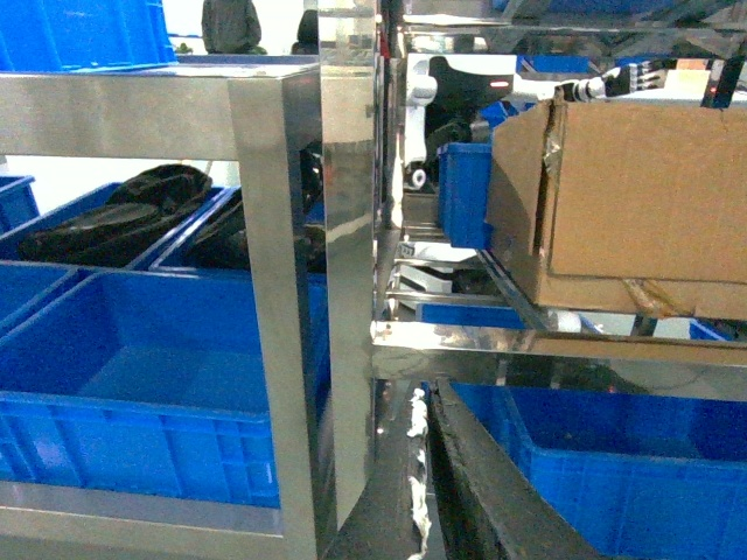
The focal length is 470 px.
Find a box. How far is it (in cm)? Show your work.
Location: (619, 198)
Endpoints: (615, 311), (622, 103)
Apparent size = sqrt((622 - 615)**2 + (311 - 103)**2) = 208 px
True size ~ 19.2 cm
Distance = focal length * true size / apparent size = 470 * 19.2 / 208 = 43.4 cm
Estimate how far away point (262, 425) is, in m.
0.547
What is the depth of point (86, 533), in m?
0.580
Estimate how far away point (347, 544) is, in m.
0.060
